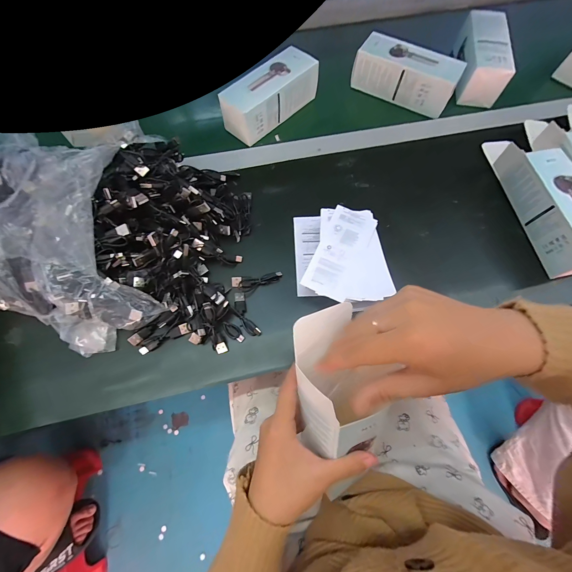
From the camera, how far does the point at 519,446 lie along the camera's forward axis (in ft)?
2.659

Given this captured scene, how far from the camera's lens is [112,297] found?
0.992 ft

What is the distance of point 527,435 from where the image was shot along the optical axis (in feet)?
2.607

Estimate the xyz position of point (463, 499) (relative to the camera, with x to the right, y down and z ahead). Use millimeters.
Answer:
(237, 284, 367)

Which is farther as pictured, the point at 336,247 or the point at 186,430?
the point at 186,430

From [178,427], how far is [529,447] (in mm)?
1092

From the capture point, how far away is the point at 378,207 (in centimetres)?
40.8

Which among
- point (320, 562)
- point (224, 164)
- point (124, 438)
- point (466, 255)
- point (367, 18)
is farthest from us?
point (124, 438)

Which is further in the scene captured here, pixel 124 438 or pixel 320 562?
pixel 124 438

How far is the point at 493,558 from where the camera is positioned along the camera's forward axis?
0.668 ft

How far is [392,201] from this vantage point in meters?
0.412

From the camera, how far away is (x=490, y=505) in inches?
14.49

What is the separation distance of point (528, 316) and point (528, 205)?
0.915 ft

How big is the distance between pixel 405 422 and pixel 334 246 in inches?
12.39

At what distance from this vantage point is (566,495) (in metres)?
0.265

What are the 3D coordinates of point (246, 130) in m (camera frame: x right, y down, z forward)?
(-0.061, -0.240, 0.426)

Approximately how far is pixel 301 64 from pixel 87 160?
1.128 feet

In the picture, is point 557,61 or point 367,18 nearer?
point 557,61

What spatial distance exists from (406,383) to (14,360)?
1.446ft

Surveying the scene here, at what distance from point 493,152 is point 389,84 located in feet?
0.657

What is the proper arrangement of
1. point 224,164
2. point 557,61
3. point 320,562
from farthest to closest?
point 557,61
point 224,164
point 320,562

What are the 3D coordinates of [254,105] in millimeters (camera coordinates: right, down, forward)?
(-47, -265, 405)

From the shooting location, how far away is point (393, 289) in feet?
1.085
